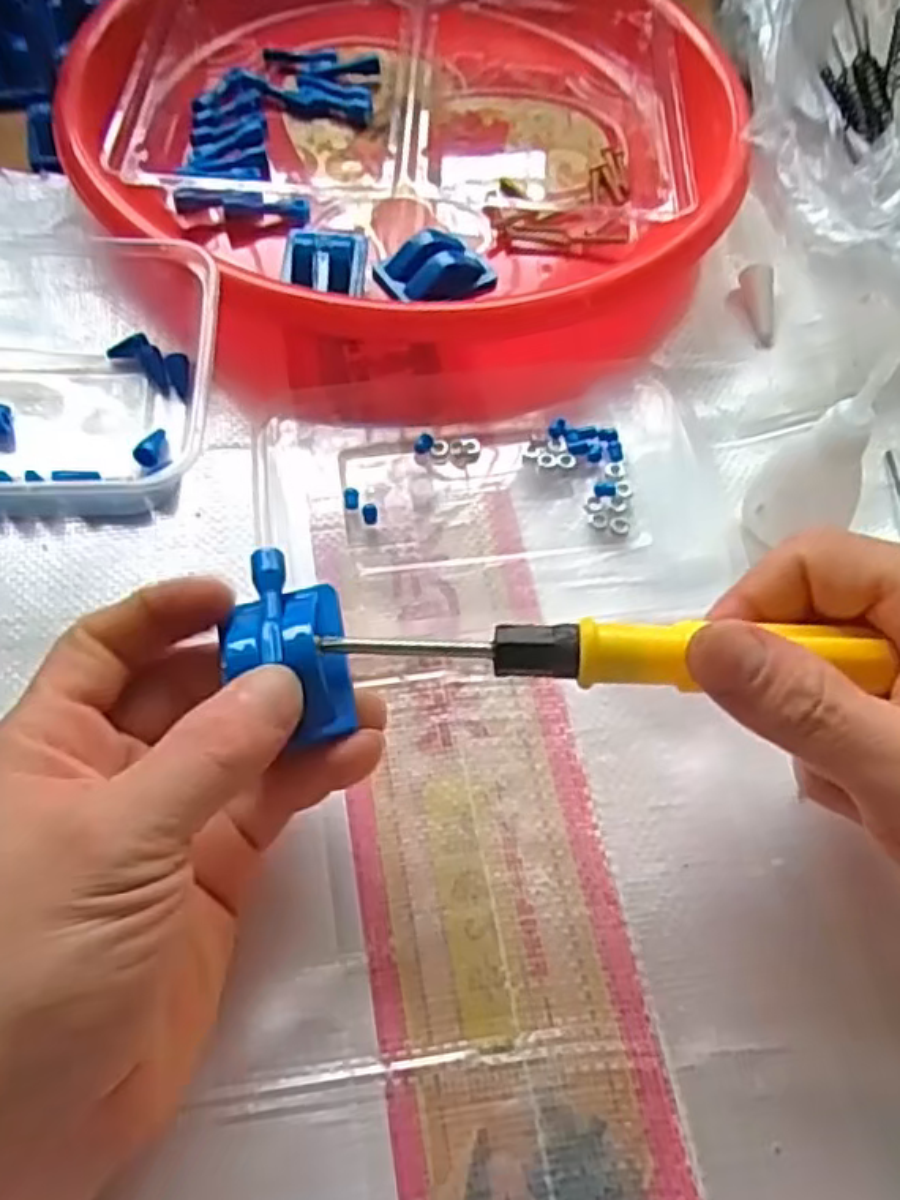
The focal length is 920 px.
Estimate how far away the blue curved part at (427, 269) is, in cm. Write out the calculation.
Edge pixels: (372, 274), (495, 274)
Actual span ≈ 5.2 cm
Span in the image = 495 - 372 = 123 px
Depth = focal length · actual span / span in the image = 920 · 5.2 / 123 = 38.9 cm
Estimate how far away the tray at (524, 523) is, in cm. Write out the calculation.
Edge pixels: (271, 541), (723, 485)
Actual span ≈ 16.8 cm
Span in the image = √((723 - 271)² + (541 - 485)²) = 455 px
Depth = focal length · actual span / span in the image = 920 · 16.8 / 455 = 34.0 cm
